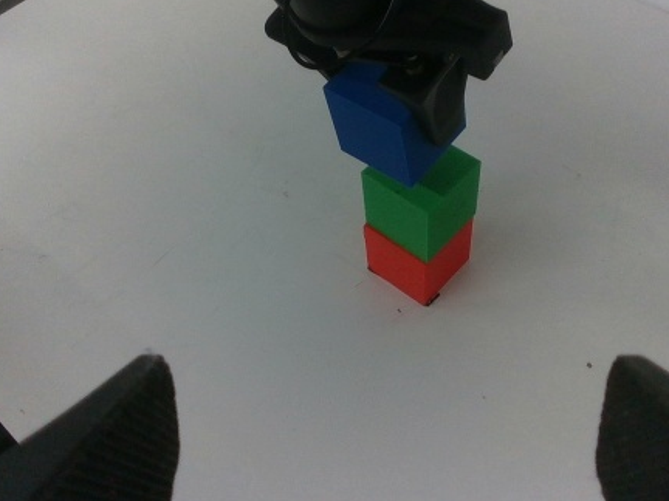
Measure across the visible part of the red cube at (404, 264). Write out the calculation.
Real size: about 6.7 cm
Edges: (367, 266), (466, 261)
Size in pixels = sqrt((466 - 367)^2 + (266 - 261)^2) = 99 px
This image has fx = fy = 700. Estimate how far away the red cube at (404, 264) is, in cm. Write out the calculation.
Depth = focal length * real size / size in pixels = 700 * 6.7 / 99 = 47.4 cm
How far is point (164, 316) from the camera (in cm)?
48.1
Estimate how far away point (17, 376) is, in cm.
46.5
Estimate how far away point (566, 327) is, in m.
0.449
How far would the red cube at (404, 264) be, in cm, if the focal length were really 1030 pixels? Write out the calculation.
Depth = focal length * real size / size in pixels = 1030 * 6.7 / 99 = 69.7 cm
